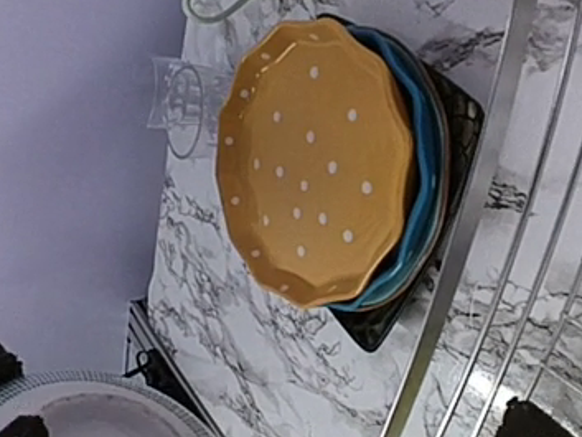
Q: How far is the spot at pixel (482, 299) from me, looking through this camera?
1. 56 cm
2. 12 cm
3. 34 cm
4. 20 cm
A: 3.
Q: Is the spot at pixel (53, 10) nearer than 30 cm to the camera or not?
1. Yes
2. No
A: 2.
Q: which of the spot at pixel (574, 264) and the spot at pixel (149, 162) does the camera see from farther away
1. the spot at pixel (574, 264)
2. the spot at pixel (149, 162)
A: 2.
